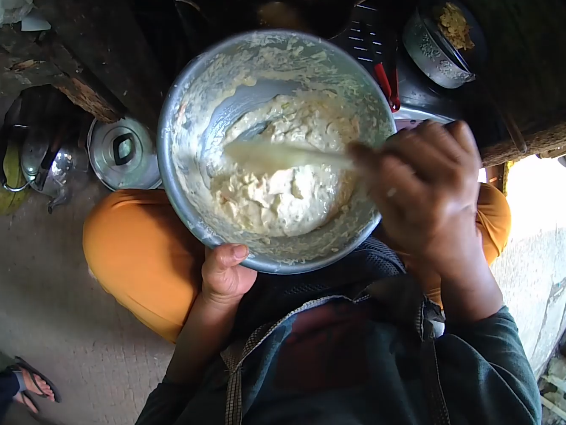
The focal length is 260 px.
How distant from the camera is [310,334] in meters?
0.26

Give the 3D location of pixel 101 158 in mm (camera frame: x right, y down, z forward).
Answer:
(-440, -131, 521)

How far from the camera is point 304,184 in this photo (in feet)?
0.94

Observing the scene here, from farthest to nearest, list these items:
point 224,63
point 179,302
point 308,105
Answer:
point 308,105, point 179,302, point 224,63

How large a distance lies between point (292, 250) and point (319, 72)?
0.20 metres

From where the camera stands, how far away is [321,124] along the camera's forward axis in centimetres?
29.7

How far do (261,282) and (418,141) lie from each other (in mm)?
221

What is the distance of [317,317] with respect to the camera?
0.903ft

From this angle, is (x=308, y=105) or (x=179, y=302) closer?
(x=179, y=302)

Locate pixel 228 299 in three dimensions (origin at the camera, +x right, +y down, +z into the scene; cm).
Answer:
(-5.5, 9.1, 25.9)

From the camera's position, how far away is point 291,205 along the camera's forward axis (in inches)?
11.17

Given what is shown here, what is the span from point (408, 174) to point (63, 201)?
70.8 centimetres

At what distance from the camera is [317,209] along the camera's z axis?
0.29 meters

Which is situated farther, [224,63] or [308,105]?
[308,105]

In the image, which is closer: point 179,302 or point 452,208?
point 452,208

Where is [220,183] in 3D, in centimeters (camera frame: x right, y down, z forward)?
(-6.7, -3.2, 27.8)

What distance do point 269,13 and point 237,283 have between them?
0.50 metres

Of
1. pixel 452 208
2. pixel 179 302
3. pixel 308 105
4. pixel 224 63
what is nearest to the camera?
pixel 452 208

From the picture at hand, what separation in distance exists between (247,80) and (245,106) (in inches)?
1.24

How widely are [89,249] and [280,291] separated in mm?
216

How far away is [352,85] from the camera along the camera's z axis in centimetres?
26.8

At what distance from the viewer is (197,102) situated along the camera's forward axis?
240 millimetres

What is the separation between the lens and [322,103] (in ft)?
1.00
